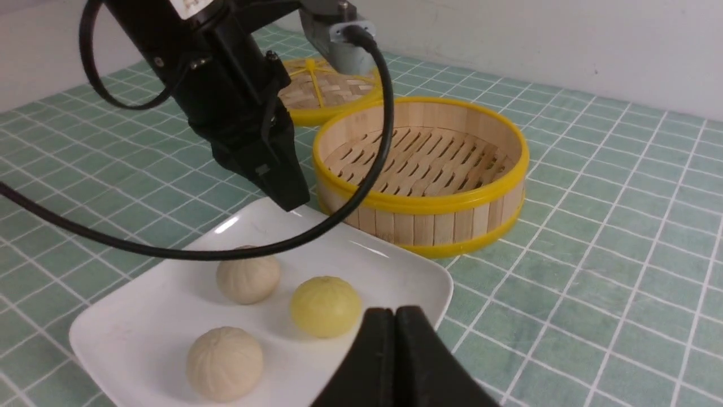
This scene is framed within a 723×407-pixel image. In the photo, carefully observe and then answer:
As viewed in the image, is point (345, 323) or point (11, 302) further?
point (11, 302)

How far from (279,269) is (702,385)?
336mm

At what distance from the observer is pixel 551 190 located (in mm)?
579

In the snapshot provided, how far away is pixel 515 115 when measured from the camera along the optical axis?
2.438 ft

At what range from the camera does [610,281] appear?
17.92 inches

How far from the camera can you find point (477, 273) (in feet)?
1.548

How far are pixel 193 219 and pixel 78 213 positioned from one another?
0.143 meters

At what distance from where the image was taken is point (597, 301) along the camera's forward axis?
43.6cm

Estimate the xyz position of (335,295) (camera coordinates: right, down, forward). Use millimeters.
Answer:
(-28, 63, 391)

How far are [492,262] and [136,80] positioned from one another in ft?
2.480

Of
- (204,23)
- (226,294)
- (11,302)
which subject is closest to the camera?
(204,23)

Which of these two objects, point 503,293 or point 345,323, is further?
point 503,293

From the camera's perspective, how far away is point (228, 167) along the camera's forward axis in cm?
33.0

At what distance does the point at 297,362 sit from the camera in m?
0.389

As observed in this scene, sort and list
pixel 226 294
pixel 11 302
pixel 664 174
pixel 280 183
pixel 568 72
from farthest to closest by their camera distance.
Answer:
1. pixel 568 72
2. pixel 664 174
3. pixel 11 302
4. pixel 226 294
5. pixel 280 183

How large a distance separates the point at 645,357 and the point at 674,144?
0.370m

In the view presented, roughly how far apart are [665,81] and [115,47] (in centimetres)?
92.4

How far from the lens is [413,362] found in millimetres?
89

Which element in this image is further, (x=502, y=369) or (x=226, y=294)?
(x=226, y=294)

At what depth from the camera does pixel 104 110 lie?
84.6 centimetres

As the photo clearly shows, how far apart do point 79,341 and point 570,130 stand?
24.22 inches

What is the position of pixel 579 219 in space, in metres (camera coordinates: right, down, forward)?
(0.213, 0.007, 0.530)

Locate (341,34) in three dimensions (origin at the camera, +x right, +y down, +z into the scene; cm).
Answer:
(-1.9, -10.7, 30.8)
